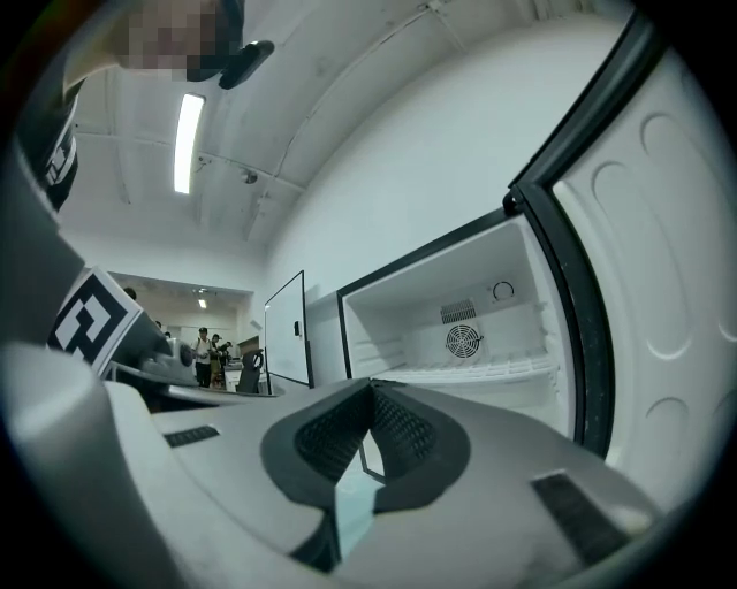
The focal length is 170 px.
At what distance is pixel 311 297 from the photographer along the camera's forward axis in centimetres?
141.7

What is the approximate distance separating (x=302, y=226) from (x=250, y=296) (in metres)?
1.70

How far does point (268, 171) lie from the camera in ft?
5.02

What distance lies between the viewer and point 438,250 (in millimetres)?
233

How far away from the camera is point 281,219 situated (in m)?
2.30

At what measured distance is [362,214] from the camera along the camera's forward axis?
1089 millimetres

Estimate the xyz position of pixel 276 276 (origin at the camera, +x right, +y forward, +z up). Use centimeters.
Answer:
(-121.3, 213.6, 20.8)

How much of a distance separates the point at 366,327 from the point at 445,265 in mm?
226

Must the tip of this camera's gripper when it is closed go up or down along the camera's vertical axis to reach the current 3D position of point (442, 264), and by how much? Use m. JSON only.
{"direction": "up", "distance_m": 0.097}

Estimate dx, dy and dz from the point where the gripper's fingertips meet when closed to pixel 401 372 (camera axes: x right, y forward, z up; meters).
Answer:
(0.081, 0.267, -0.129)

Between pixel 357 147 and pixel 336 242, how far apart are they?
35.27 inches

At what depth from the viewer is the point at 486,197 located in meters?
0.57

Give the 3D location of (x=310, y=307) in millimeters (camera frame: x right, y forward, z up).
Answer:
(-517, 1488, -135)

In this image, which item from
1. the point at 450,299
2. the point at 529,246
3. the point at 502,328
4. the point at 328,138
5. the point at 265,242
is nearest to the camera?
the point at 529,246

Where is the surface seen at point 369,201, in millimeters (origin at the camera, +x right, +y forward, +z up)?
(0, 1058, 590)

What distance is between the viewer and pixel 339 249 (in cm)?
122.0

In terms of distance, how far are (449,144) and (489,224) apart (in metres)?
0.89

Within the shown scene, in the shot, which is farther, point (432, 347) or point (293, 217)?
point (293, 217)

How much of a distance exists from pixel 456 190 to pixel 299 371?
4.858 ft

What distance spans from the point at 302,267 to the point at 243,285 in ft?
4.82

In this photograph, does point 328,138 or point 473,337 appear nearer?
point 473,337

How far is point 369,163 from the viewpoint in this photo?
1114mm

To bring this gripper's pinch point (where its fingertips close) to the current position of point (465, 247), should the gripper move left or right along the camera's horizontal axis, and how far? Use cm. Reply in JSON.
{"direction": "right", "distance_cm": 13.8}

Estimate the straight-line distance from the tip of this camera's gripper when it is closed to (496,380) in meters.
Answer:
0.21

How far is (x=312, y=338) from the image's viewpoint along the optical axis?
1426mm

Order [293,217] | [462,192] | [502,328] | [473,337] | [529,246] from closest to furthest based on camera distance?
1. [529,246]
2. [502,328]
3. [473,337]
4. [462,192]
5. [293,217]
